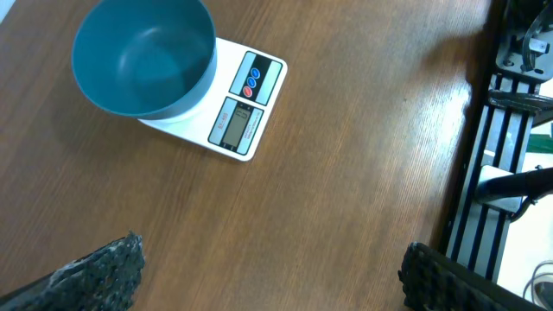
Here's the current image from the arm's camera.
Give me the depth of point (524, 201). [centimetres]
31.1 cm.

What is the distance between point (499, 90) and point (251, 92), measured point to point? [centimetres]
32.1 cm.

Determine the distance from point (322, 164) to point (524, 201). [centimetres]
23.0 cm.

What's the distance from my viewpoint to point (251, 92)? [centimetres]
38.4 cm.

